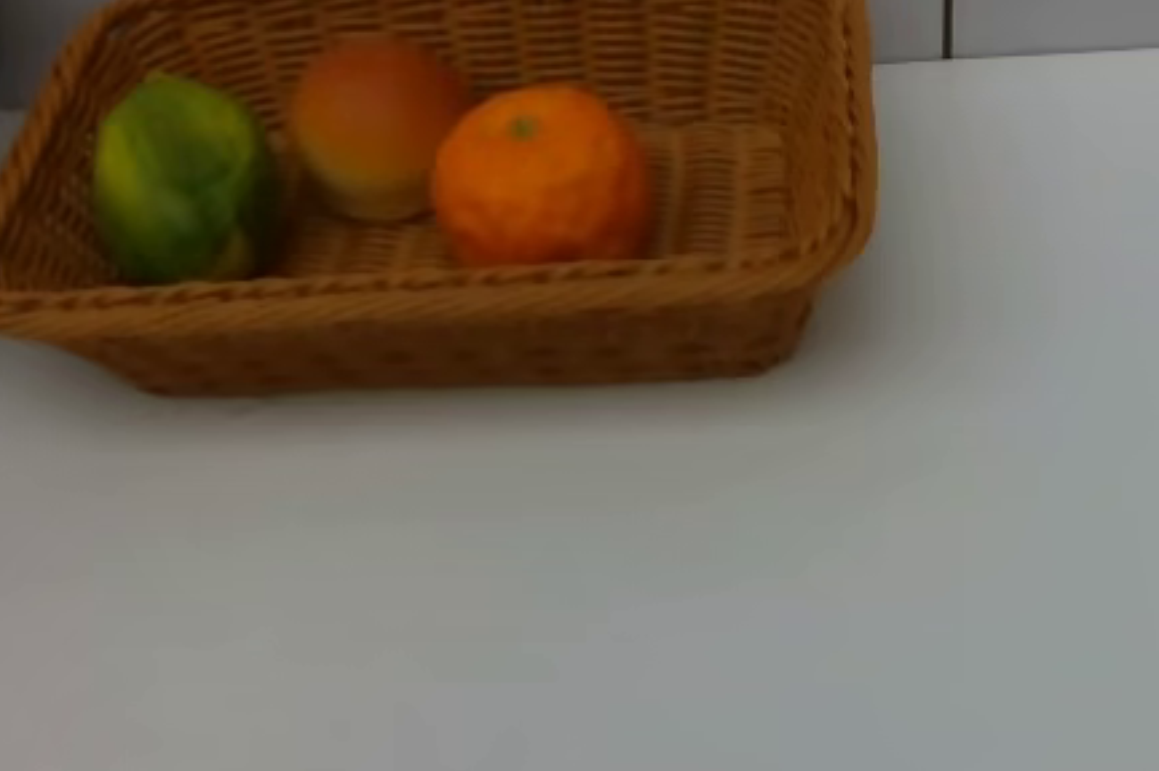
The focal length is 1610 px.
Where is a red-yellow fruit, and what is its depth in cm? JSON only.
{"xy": [370, 113], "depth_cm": 59.0}
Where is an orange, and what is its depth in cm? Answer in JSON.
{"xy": [542, 178], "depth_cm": 53.5}
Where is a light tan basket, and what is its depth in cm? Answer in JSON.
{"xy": [456, 325], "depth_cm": 51.0}
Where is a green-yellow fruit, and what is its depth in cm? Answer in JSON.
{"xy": [180, 178], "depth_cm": 53.9}
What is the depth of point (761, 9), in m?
0.616
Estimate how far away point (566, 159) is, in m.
0.537
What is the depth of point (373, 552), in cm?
51.0
